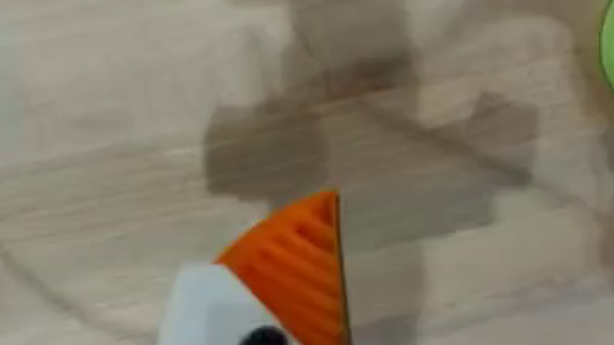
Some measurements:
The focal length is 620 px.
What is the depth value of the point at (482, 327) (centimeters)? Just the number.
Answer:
37.0
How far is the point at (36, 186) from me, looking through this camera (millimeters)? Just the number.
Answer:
343
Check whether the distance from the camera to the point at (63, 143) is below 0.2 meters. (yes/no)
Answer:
no
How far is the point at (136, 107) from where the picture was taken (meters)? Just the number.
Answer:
0.342
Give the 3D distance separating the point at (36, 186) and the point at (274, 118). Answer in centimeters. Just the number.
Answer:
13.3
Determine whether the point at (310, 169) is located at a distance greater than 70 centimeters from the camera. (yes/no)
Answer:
no
